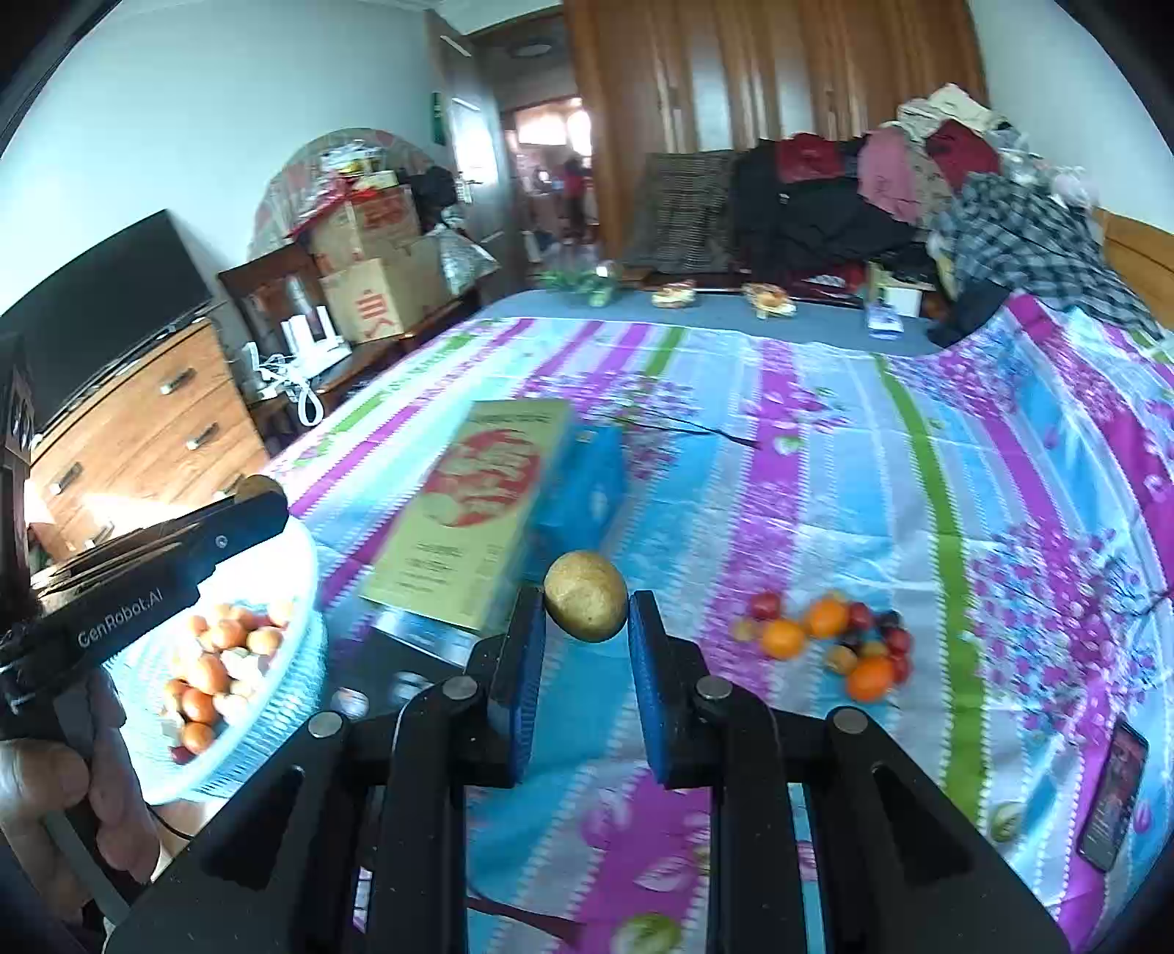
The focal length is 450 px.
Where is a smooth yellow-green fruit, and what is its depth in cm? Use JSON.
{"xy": [585, 588], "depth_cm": 11.2}
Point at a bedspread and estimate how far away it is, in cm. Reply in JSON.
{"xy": [968, 481], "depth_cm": 45.9}
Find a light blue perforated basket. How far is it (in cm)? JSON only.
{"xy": [279, 568], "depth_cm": 40.6}
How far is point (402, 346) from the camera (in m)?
1.568
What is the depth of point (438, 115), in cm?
189.9
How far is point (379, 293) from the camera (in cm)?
145.2
